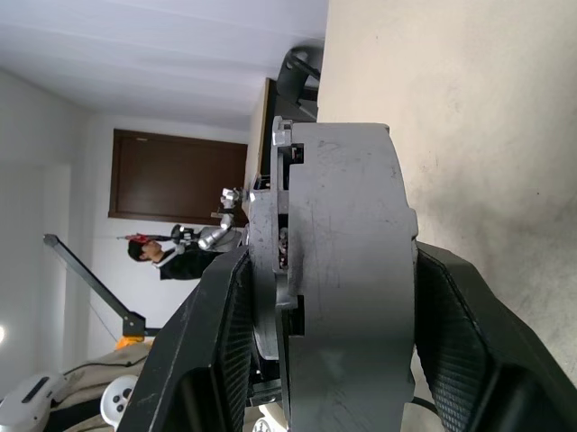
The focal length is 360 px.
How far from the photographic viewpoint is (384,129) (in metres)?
0.099

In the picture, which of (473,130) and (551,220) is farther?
(473,130)

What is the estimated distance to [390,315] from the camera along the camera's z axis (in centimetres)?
7.3

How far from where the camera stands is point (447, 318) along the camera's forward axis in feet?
0.229

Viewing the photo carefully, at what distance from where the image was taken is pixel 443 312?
0.235ft

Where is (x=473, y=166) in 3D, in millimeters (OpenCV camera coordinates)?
(112, -31, 210)

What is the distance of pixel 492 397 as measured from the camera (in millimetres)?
61

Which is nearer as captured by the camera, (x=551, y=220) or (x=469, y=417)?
(x=469, y=417)

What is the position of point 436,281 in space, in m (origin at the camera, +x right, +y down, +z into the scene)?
(0.032, 0.013, 0.075)

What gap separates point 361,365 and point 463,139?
0.635ft

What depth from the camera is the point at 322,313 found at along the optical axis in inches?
2.92

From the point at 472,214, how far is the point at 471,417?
0.164 metres

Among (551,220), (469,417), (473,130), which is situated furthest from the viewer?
(473,130)

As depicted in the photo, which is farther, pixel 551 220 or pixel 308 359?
pixel 551 220

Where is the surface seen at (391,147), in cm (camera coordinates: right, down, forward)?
(2.8, -1.9, 9.4)

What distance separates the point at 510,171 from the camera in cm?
18.0

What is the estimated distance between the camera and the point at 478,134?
8.26 inches

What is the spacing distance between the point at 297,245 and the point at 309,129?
3.8 centimetres

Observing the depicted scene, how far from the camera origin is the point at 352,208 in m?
0.082

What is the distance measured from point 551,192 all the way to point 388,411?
0.432 ft

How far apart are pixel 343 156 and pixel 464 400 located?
59 millimetres

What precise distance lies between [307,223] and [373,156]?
27 mm

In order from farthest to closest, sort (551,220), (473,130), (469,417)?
(473,130) → (551,220) → (469,417)
